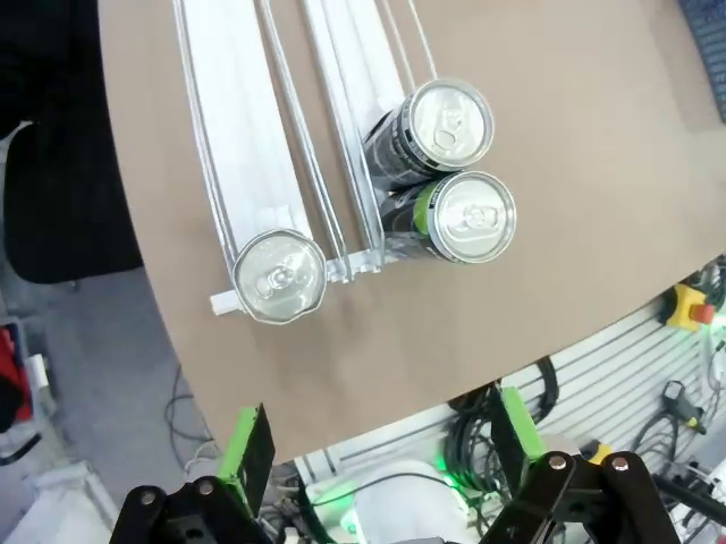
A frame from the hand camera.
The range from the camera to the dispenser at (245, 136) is 0.325 metres.
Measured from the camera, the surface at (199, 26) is 0.300 metres away.
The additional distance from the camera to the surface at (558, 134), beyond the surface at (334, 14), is 0.072 metres.
